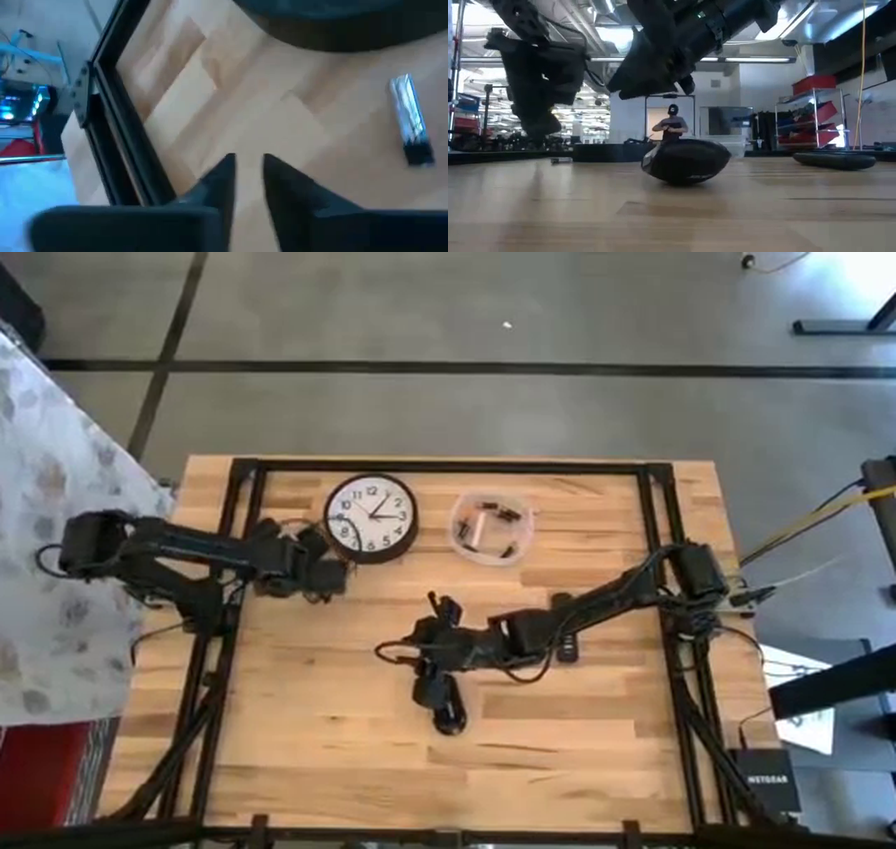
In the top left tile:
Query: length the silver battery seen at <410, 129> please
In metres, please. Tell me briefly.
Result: The length of the silver battery seen at <410, 129> is about 0.044 m.
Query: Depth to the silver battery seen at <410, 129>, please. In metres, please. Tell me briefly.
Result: The distance from the camera to the silver battery seen at <410, 129> is 0.109 m.
